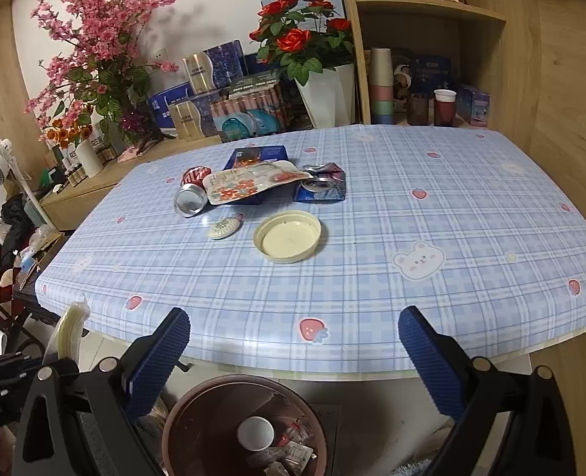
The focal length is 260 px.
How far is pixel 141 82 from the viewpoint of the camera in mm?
889

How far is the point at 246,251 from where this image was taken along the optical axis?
13.85 inches

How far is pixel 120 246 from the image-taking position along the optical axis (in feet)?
1.408

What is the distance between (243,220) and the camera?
0.407m

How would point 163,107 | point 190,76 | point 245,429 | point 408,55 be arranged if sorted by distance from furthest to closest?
point 163,107, point 190,76, point 408,55, point 245,429

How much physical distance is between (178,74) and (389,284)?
117.3 cm

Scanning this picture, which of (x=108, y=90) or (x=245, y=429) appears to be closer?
(x=245, y=429)

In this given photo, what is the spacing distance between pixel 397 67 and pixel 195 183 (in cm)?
70.1

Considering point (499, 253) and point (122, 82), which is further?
point (122, 82)

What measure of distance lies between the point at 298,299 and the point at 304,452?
430 millimetres

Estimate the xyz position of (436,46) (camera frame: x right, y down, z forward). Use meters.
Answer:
(0.507, -0.683, 0.637)

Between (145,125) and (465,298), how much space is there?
1.268 meters

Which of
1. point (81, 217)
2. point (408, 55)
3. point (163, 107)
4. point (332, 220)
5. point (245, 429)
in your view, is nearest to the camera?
point (332, 220)

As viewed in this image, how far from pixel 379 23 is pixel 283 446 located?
49.61 inches

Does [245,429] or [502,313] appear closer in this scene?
[502,313]

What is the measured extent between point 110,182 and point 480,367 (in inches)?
47.00

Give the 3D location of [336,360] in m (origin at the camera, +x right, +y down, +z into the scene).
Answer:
(0.041, 0.118, 0.230)

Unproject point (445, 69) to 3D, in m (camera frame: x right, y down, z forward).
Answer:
(0.528, -0.587, 0.655)

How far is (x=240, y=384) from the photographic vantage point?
1.228 ft

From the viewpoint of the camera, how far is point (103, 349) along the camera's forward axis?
0.801 m

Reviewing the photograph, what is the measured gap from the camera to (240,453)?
1.358 feet

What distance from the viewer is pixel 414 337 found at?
0.093m

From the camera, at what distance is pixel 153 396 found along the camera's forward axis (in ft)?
0.230
